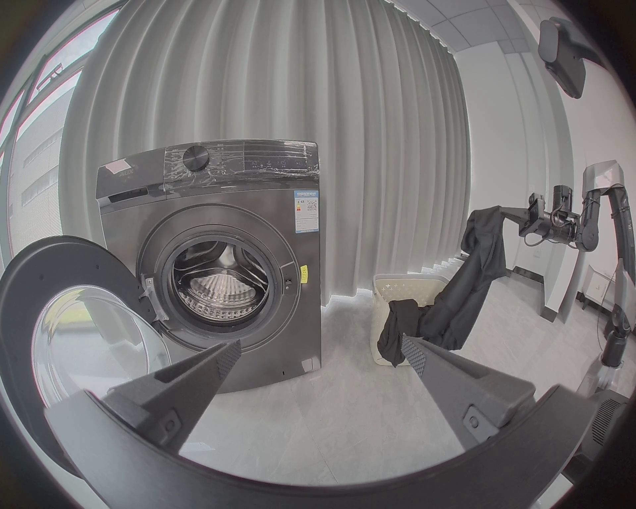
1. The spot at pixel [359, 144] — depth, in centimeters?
87.2 centimeters
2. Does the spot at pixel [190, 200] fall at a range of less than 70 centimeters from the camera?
yes
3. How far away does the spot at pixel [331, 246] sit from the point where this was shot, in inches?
41.3 inches
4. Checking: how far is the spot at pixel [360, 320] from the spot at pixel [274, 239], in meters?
0.787 meters
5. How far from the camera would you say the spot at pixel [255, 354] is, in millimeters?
501 millimeters
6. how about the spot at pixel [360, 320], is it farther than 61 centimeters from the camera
yes
